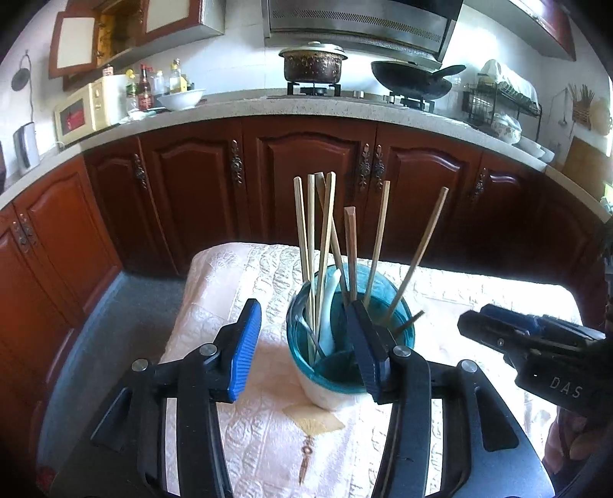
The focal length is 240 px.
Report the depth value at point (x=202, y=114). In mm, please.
567mm
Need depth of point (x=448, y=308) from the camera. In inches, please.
12.7in
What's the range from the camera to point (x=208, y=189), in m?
0.742m
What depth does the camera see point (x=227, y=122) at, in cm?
59.8cm
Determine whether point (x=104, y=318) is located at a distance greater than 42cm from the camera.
yes
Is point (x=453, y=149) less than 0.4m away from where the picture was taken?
no
